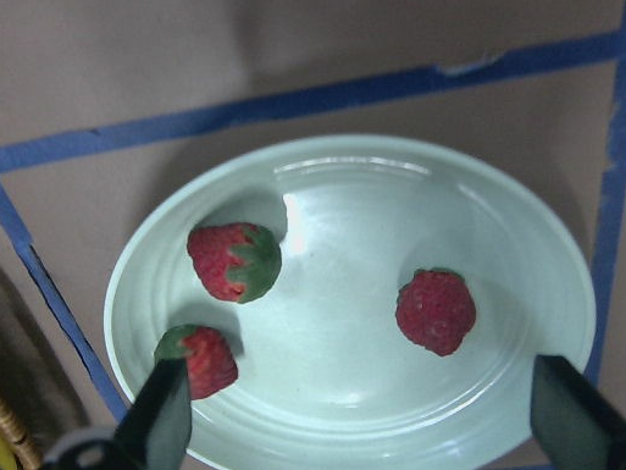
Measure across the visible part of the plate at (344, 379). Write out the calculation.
True size: about 19.2 cm
Opposite edges: (104, 315), (594, 315)
Apparent size = 594 - 104 = 490 px
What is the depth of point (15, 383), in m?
0.285
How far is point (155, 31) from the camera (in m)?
0.183
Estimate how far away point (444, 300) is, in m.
0.219
